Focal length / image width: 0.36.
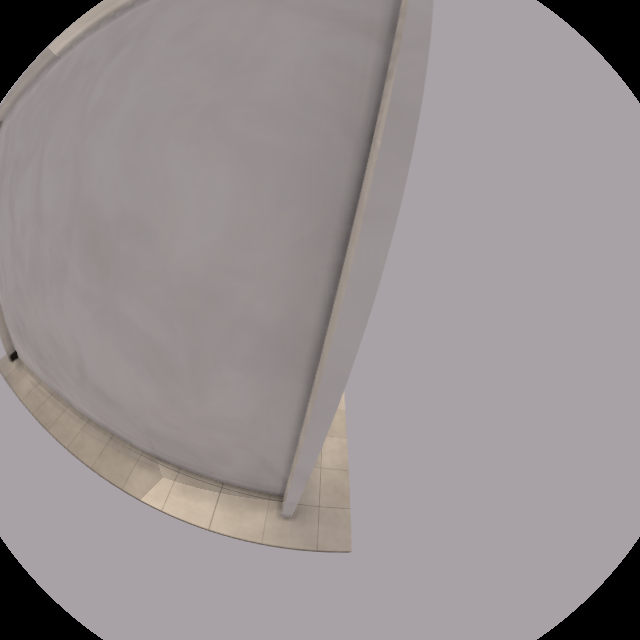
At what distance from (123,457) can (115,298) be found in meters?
1.18

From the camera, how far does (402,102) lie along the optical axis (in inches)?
10.67

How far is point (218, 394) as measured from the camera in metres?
0.75

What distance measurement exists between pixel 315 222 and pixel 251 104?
362 mm

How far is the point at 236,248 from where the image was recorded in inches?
21.24

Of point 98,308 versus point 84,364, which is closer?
point 98,308

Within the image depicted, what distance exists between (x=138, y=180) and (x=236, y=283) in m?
0.46

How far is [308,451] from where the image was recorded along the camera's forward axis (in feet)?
2.15

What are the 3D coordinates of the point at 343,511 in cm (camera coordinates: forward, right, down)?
(108.6, 14.4, 117.4)

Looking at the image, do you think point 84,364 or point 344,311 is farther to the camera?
point 84,364

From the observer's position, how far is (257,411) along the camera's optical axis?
777mm

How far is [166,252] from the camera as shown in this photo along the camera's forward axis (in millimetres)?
543

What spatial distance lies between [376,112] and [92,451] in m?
2.23

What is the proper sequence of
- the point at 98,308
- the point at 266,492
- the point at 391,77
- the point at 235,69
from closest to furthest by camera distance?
the point at 391,77 → the point at 235,69 → the point at 98,308 → the point at 266,492

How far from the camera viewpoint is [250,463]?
954 millimetres

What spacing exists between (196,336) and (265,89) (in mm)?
726

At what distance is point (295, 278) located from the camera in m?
0.57

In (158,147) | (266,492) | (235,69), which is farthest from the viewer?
(266,492)

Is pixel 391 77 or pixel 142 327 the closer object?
pixel 391 77

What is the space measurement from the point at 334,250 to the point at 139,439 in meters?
1.54

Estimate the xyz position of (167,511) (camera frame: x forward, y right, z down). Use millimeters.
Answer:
(793, -862, 1082)

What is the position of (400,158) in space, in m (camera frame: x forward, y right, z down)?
(0.323, 0.141, -0.282)

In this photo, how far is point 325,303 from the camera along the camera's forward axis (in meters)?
0.59
